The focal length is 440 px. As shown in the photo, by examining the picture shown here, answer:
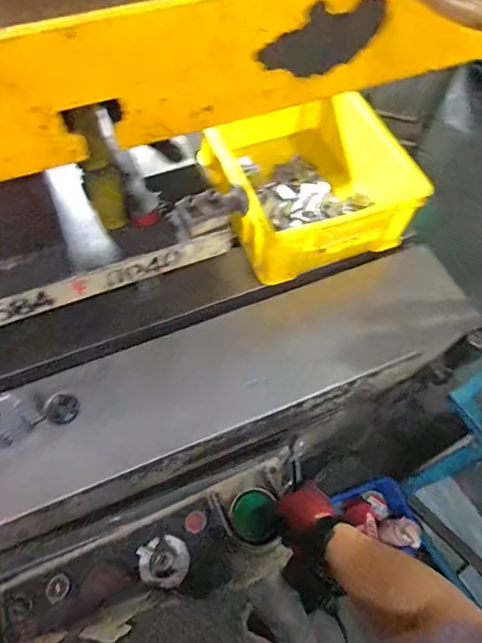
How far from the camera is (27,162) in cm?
29.0

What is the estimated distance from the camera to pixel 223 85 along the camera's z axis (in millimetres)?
302

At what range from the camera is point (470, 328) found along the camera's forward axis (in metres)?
0.685

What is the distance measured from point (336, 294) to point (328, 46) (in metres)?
0.400

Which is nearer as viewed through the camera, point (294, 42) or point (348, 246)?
point (294, 42)

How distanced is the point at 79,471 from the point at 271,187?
0.548 meters

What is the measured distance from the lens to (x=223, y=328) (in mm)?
675

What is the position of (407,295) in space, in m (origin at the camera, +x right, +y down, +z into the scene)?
(0.246, -0.039, 0.659)

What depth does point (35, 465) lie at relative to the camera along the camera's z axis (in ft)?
1.934

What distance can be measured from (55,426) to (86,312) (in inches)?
6.83

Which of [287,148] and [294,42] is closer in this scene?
[294,42]

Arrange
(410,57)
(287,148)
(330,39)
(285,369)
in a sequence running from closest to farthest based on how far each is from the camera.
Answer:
(330,39), (410,57), (285,369), (287,148)

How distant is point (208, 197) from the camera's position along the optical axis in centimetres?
55.8

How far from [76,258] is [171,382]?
220 millimetres

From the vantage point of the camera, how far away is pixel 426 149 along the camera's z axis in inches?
80.95

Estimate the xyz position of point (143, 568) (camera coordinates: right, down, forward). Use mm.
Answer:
(-136, 344, 619)

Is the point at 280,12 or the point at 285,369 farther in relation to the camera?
the point at 285,369

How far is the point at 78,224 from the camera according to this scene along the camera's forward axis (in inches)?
23.21

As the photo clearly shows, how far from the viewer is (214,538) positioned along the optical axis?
25.13 inches

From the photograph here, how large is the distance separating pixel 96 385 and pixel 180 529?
24.3 centimetres

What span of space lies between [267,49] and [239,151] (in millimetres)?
566

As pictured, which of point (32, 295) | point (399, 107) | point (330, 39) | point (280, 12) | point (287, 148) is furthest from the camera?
point (399, 107)

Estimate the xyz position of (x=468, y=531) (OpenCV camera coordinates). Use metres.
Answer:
(0.629, 0.581, 1.230)
